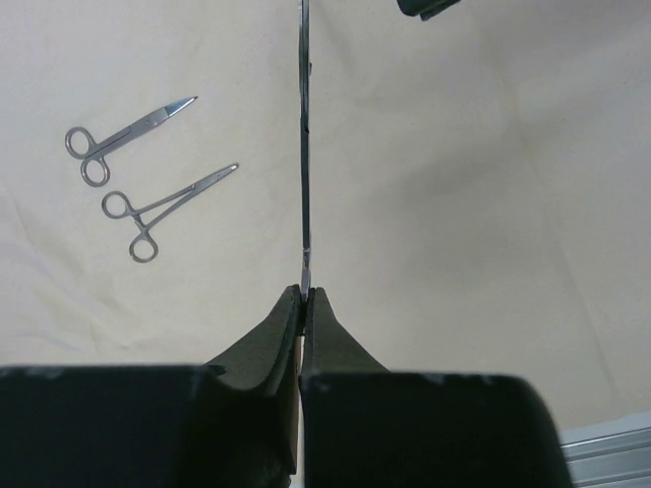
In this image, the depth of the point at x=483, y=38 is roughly 0.260 metres.
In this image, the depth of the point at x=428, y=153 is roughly 0.289 metres.
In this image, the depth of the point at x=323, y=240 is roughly 0.328 metres.
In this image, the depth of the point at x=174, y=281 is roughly 0.372 metres.
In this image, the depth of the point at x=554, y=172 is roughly 0.275 metres.
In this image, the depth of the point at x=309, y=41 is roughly 0.283 metres.
